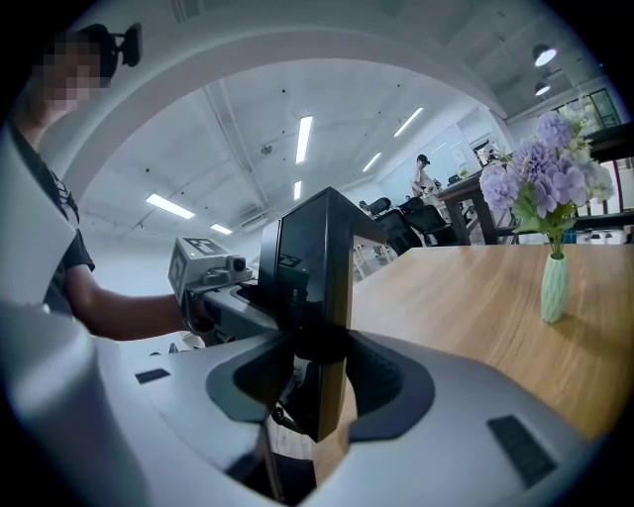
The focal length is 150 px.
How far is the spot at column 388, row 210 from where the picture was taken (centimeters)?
151.9 cm
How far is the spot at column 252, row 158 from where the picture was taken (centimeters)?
282.3 cm
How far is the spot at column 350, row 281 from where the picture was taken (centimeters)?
10.5 cm
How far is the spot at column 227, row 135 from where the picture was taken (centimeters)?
182.0 cm
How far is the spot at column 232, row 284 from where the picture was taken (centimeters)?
17.0 cm
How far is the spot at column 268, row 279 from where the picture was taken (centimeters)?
13.2 cm
